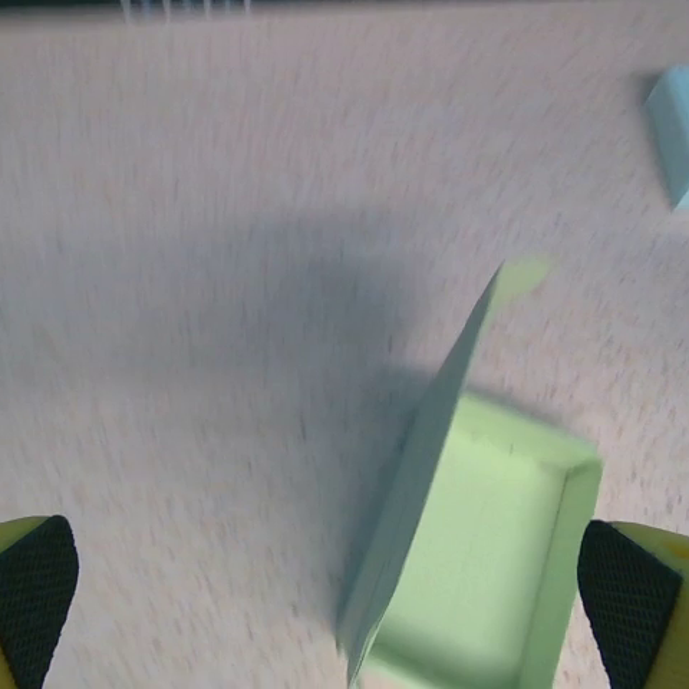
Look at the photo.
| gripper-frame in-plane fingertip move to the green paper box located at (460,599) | Right 7.8 centimetres, then down 20.7 centimetres. |
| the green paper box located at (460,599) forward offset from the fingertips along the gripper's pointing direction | 15.5 centimetres. |
